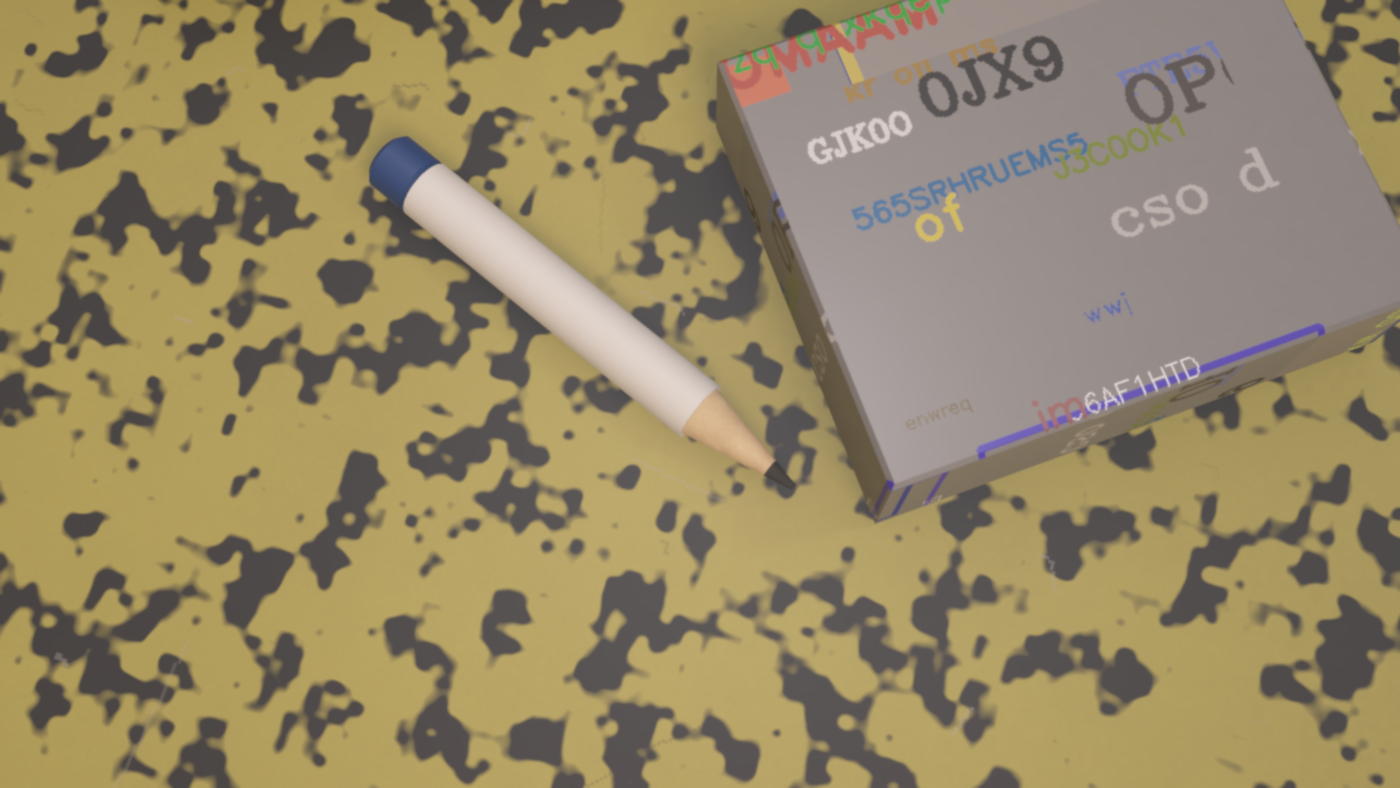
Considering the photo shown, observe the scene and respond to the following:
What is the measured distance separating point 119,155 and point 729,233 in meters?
0.11

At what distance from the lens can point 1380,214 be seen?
255 mm

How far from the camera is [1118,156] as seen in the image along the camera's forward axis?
0.26 metres

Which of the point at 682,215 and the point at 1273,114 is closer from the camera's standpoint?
the point at 1273,114

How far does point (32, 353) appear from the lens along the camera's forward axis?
0.908 feet

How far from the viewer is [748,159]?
26.6cm

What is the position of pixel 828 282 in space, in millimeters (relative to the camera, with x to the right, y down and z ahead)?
(19, -17, 252)

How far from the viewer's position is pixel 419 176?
0.901ft

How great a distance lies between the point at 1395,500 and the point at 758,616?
105 millimetres

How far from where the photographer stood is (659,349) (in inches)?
10.50

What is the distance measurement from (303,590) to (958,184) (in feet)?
0.40

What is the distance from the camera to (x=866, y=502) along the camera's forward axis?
0.27 meters

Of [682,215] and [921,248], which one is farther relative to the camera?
[682,215]

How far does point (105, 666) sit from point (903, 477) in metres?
0.13

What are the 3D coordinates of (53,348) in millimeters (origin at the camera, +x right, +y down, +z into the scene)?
(-107, -8, 277)

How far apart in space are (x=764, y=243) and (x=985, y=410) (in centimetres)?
5.3

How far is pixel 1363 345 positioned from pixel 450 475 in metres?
0.15

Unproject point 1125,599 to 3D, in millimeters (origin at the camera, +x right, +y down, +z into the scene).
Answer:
(68, 33, 265)

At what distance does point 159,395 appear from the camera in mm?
275

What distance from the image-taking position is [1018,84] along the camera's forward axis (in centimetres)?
26.1
